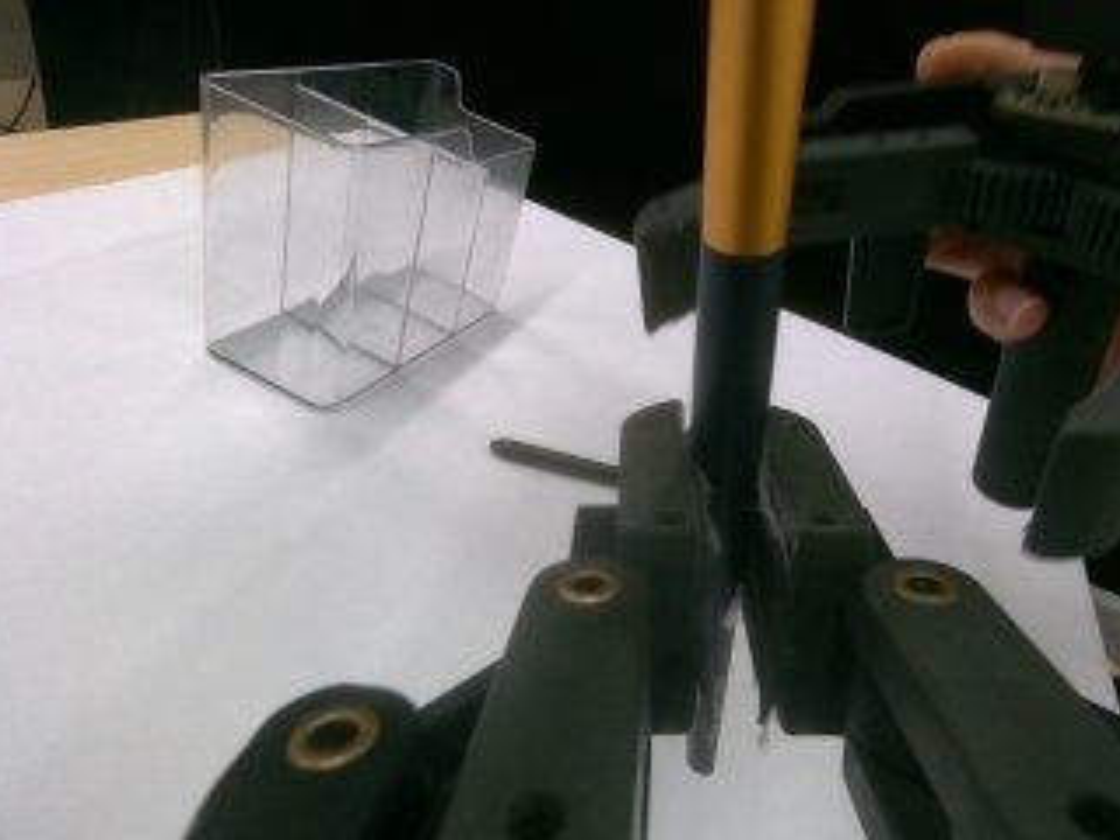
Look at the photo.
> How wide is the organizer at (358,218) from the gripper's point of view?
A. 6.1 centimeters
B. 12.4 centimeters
B
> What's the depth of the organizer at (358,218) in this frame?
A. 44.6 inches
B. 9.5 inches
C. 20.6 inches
B
